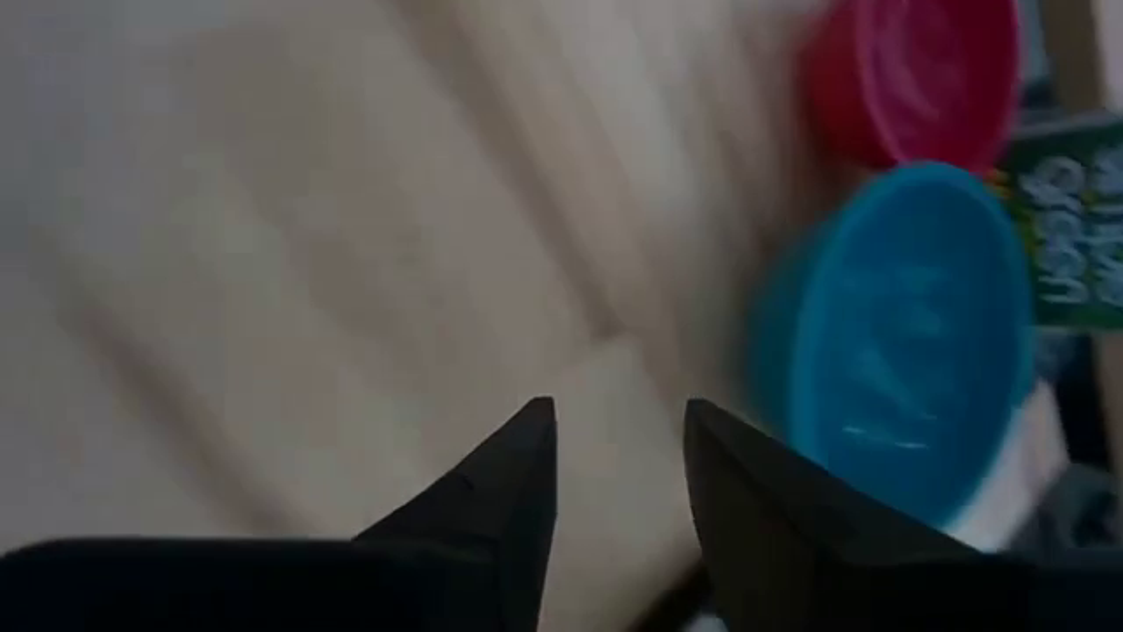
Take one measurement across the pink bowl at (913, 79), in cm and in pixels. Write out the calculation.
Physical span ≈ 9.9 cm
Edge pixels: (799, 87), (1018, 87)
Span in the image = 1018 − 799 = 219 px
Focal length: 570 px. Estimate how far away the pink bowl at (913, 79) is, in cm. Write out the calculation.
Depth = focal length × physical span / span in the image = 570 × 9.9 / 219 = 25.8 cm
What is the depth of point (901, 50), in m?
0.272
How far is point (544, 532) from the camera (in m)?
0.087
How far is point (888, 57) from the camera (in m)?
0.268
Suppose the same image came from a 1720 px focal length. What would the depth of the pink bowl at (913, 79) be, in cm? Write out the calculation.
Depth = focal length × physical span / span in the image = 1720 × 9.9 / 219 = 77.8 cm
